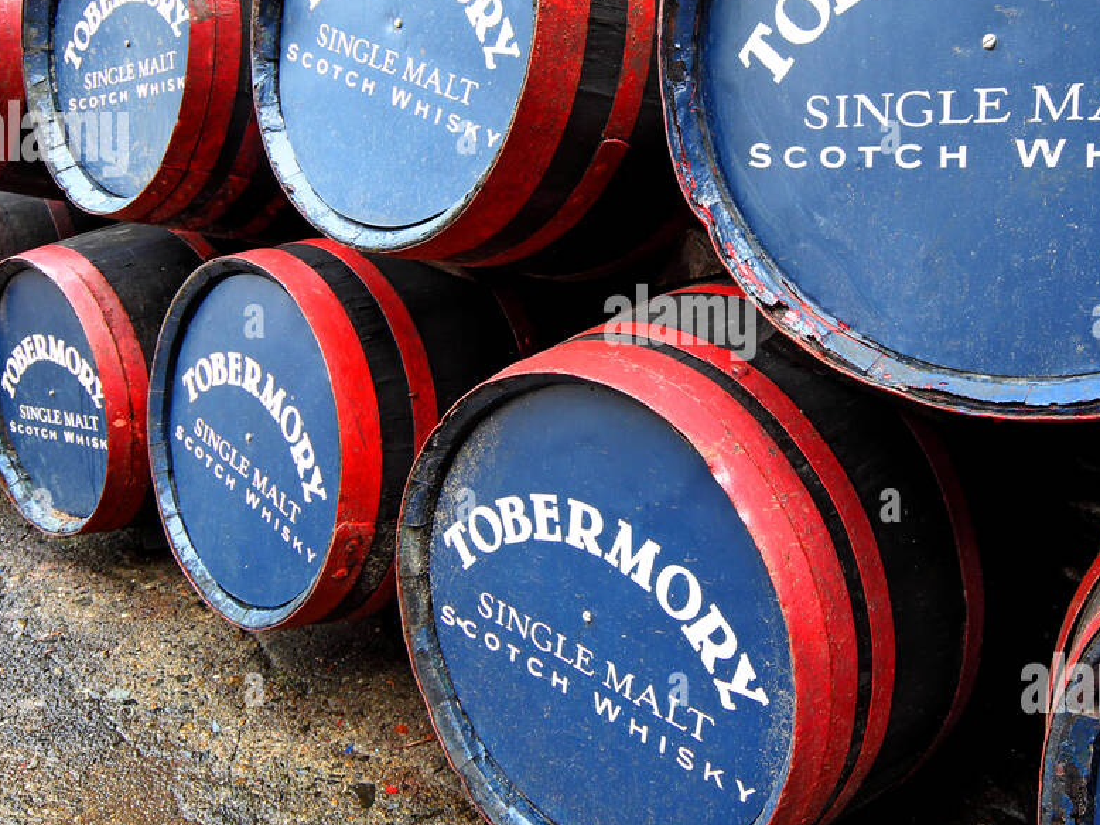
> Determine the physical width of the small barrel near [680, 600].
Approx. 2.0 feet.
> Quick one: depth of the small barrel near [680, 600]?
Approx. 4.7 feet.
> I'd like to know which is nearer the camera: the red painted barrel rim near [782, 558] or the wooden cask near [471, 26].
The red painted barrel rim.
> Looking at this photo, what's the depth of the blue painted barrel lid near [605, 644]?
Approx. 4.9 feet.
